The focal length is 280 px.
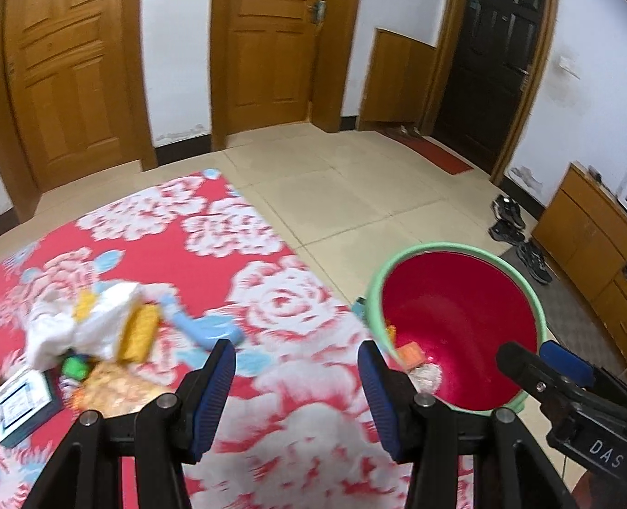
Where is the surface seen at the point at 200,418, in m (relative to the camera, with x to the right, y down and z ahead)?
(-0.033, 0.047, 0.068)

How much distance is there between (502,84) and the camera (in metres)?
1.580

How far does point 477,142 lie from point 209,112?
83.09 inches

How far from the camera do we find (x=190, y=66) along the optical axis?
1160 millimetres

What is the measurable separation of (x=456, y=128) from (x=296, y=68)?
148.2cm

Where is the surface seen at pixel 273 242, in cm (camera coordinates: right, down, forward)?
(-4.1, -1.3, 29.0)

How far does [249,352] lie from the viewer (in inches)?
7.89

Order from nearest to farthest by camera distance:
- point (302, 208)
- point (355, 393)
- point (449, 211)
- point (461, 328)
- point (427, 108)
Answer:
point (355, 393), point (461, 328), point (302, 208), point (449, 211), point (427, 108)

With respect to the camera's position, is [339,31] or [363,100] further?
[363,100]

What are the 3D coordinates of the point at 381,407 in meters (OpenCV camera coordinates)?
(0.023, 0.050, 0.082)

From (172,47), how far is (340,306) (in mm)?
1545

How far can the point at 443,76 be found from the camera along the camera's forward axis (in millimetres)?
1961

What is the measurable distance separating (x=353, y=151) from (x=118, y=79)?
1.546 metres

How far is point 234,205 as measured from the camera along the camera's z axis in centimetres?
32.8

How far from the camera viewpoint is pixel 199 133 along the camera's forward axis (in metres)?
1.473

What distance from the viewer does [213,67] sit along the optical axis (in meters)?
1.240

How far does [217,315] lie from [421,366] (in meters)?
0.389

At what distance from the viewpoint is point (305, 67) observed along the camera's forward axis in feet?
5.921

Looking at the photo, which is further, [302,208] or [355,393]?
[302,208]

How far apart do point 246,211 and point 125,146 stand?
163.0 centimetres

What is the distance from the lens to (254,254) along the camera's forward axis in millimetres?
275

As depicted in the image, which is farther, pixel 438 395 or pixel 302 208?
pixel 302 208

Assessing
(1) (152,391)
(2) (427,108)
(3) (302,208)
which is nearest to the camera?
(1) (152,391)
